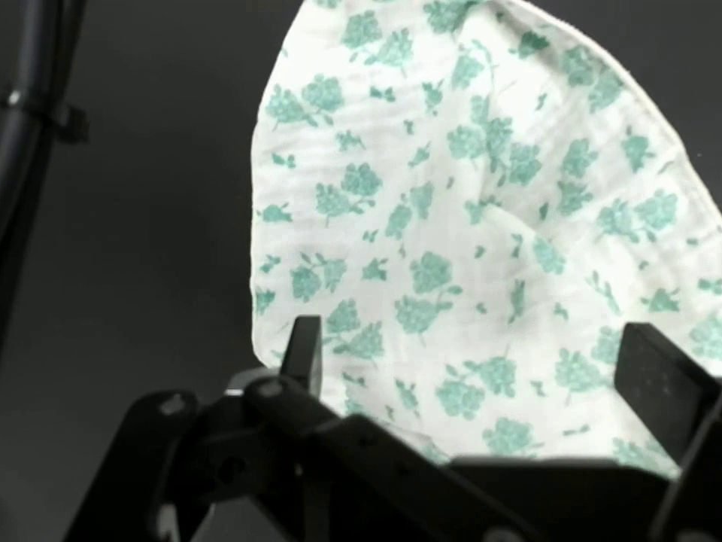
Is the distance from the camera to the surface at (142, 338) smaller than the distance from the camera to the surface at (467, 247)?
[a] No
[b] Yes

[a] No

Determine whether the surface at (388, 371) is positioned at a distance of less than 8.4 cm from the camera.
[a] No
[b] Yes

[a] No

Tell me the distance between the camera and the surface at (121, 323).
[a] 90.3 cm
[b] 45.3 cm
[c] 22.7 cm

[c] 22.7 cm

The surface at (483, 131) — depth?
[a] 76.8 cm
[b] 18.7 cm
[c] 37.9 cm
[d] 155.5 cm

[b] 18.7 cm

Depth reading at the surface at (268, 232)?
[a] 19.6 cm
[b] 40.9 cm

[a] 19.6 cm

What's the depth of the surface at (551, 329) in this frame?
[a] 19.5 cm
[b] 29.7 cm
[c] 12.8 cm

[a] 19.5 cm

Straight-line distance, the surface at (551, 329) to the surface at (142, 338)?
[a] 32.0 cm
[b] 4.1 cm
[c] 8.1 cm
[d] 16.1 cm

[d] 16.1 cm

what is distance between the surface at (483, 131) and the surface at (121, 323)
[a] 3.5 cm
[b] 16.1 cm
[c] 7.5 cm

[b] 16.1 cm

